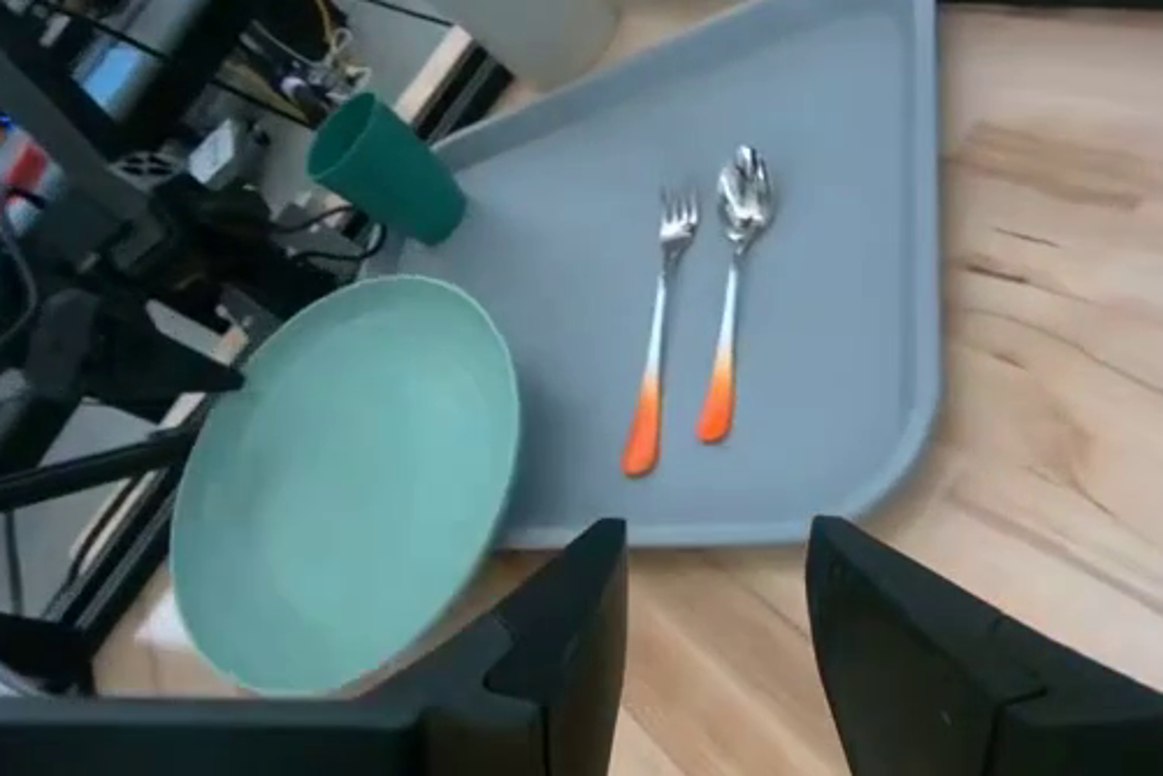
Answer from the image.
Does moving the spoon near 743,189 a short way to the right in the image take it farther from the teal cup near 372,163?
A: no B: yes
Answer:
B
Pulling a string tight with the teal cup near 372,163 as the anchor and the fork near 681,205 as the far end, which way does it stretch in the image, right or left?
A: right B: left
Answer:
A
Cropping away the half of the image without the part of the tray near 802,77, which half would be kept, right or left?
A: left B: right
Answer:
B
